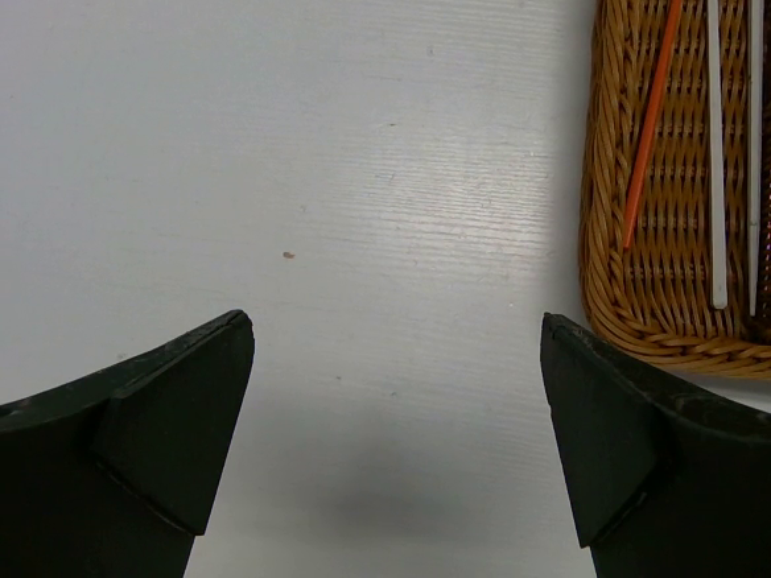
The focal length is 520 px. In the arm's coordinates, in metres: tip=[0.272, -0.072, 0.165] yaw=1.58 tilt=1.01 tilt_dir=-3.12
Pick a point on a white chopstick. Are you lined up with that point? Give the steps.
White chopstick: at (714, 46)
Spot straight below the gripper: (412, 327)
Error right in the picture ≈ 0.174 m
Error up in the picture ≈ 0.158 m
Picture right, in the arm's axes = (cos(yaw), sin(yaw)) = (cos(1.58), sin(1.58)) = (-0.009, 1.000)
Picture up, in the arm's axes = (-sin(yaw), cos(yaw)) = (-1.000, -0.009)
Move = error right × picture right + error up × picture up = 0.174 × (-0.009, 1.000) + 0.158 × (-1.000, -0.009) = (-0.160, 0.173) m
Target = tip + move = (0.272, -0.072) + (-0.160, 0.173) = (0.112, 0.101) m
Distance to move = √((-0.160)² + 0.173²) = 0.236 m
Lined up (within 0.02 m)? 0.236 ≥ 0.02, so no
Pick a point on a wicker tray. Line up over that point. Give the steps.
Wicker tray: at (647, 297)
Spot straight below the gripper: (412, 327)
Error right in the picture ≈ 0.131 m
Error up in the picture ≈ 0.016 m
Picture right, in the arm's axes = (cos(yaw), sin(yaw)) = (cos(1.58), sin(1.58)) = (-0.009, 1.000)
Picture up, in the arm's axes = (-sin(yaw), cos(yaw)) = (-1.000, -0.009)
Move = error right × picture right + error up × picture up = 0.131 × (-0.009, 1.000) + 0.016 × (-1.000, -0.009) = (-0.017, 0.131) m
Target = tip + move = (0.272, -0.072) + (-0.017, 0.131) = (0.255, 0.059) m
Distance to move = √((-0.017)² + 0.131²) = 0.132 m
Lined up already (within 0.02 m)? 0.132 ≥ 0.02, so no
